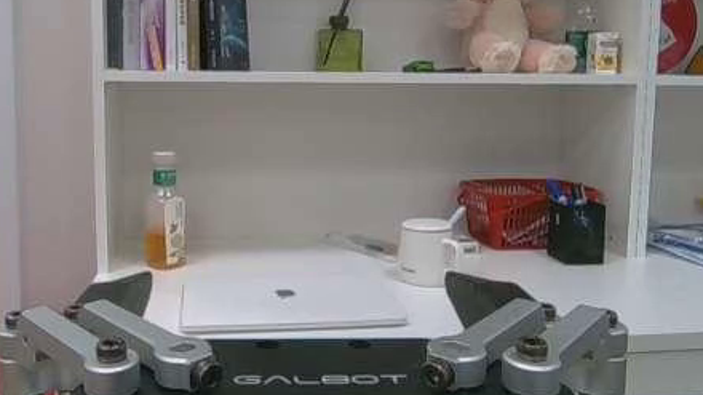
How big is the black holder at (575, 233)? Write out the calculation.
Real size ~ 10.9 cm
Edges: (575, 205), (575, 264)
Apparent size = 264 - 205 = 59 px
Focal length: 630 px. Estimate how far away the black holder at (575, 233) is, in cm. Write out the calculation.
Depth = focal length * real size / apparent size = 630 * 10.9 / 59 = 116.4 cm
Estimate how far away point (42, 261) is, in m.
1.31
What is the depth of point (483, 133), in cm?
138.0
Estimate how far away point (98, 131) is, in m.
1.05
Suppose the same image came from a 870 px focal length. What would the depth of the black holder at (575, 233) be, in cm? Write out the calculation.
Depth = focal length * real size / apparent size = 870 * 10.9 / 59 = 160.7 cm
